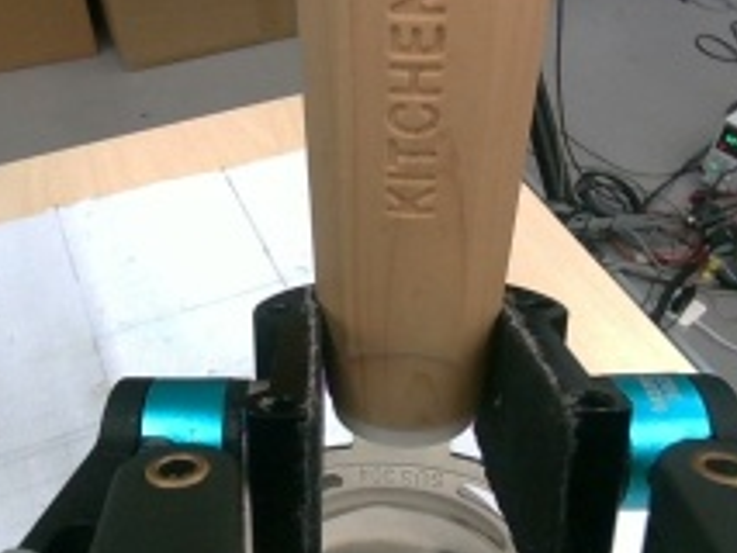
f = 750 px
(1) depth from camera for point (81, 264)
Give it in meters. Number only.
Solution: 0.502
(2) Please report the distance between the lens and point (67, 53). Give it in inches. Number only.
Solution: 72.8
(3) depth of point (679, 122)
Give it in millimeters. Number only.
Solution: 1788
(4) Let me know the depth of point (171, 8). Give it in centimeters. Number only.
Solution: 178.3
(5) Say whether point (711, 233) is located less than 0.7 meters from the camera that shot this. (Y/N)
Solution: N
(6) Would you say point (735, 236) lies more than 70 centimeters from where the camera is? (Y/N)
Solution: Y
